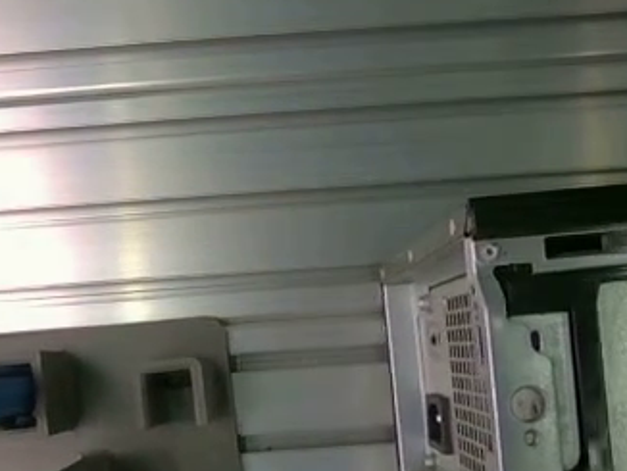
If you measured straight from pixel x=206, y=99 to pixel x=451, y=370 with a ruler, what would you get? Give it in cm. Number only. 18.1
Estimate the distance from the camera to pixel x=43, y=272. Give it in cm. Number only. 36.8
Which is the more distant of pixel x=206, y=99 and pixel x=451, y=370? pixel x=206, y=99
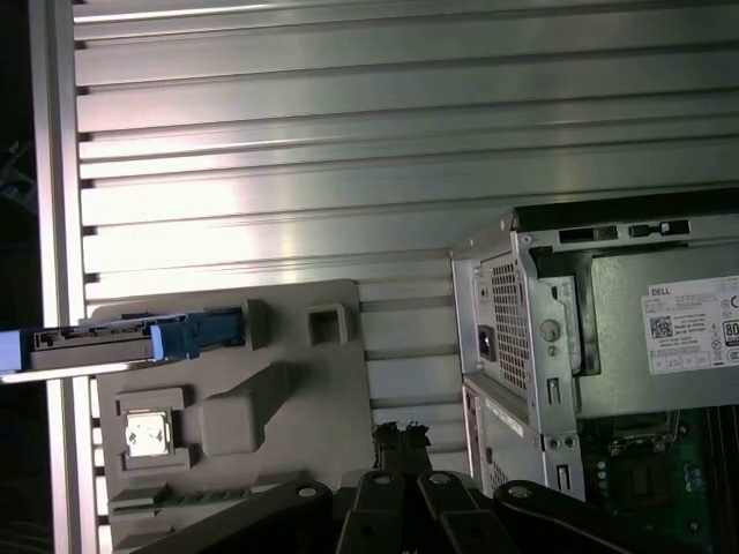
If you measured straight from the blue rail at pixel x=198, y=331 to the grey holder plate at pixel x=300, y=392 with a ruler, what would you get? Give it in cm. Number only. 13.6
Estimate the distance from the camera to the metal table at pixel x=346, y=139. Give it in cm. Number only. 37.8
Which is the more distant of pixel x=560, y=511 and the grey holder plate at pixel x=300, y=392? grey holder plate at pixel x=300, y=392
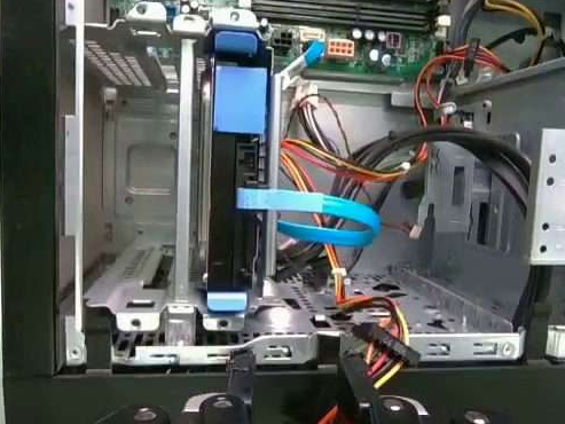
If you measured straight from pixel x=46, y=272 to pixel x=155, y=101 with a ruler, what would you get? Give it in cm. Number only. 19.3
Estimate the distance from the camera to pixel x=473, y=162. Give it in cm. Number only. 31.1
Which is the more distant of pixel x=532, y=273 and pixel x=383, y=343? pixel x=532, y=273
